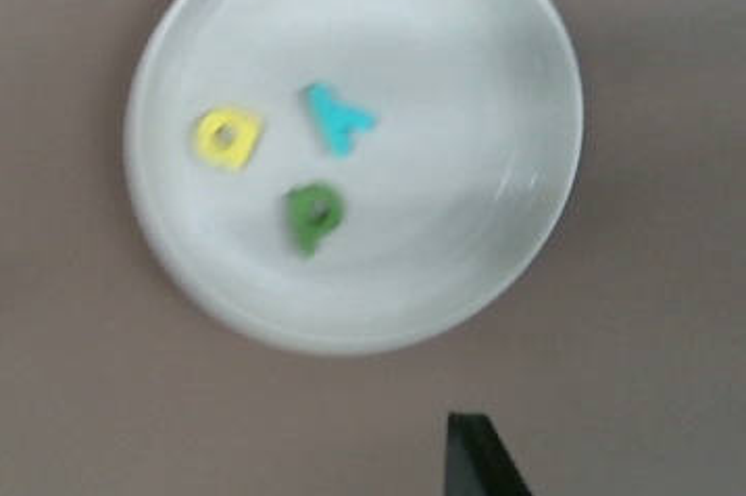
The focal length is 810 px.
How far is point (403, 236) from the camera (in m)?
0.385
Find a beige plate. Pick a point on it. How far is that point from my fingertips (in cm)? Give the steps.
Where the fingertips would meet: pixel (216, 430), depth ≈ 16.4 cm
Beige plate: pixel (474, 30), depth ≈ 35.6 cm
Forward = object depth - fingertip depth = 35.6 - 16.4 = 19.2 cm
Right of the fingertips ≈ 10.1 cm
Down from the fingertips ≈ -10.7 cm
Straight-line distance = √(forward² + right² + down²) = √(19.2² + 10.1² + (-10.7)²) = 24.2 cm
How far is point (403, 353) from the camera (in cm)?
40.5
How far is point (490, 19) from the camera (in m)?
0.352
